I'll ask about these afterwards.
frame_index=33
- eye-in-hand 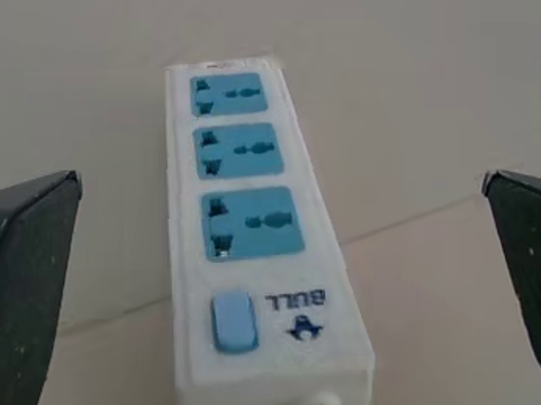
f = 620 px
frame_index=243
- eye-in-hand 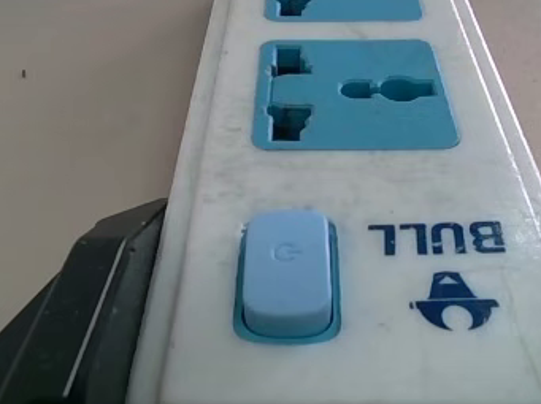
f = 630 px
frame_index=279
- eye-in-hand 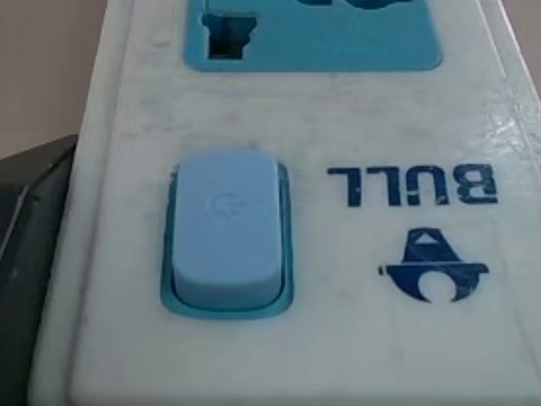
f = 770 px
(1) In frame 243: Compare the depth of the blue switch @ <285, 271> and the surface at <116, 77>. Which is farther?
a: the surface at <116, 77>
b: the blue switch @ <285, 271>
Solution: a
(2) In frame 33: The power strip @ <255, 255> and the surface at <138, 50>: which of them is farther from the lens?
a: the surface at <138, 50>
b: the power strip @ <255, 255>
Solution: a
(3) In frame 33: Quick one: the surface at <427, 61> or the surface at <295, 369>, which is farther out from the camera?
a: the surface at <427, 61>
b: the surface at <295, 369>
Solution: a
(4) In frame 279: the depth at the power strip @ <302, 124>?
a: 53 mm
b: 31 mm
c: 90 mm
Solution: c
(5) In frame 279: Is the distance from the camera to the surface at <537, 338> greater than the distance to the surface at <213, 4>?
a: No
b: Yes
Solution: a
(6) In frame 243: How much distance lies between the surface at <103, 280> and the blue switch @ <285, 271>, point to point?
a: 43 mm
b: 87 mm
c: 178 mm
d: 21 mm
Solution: d
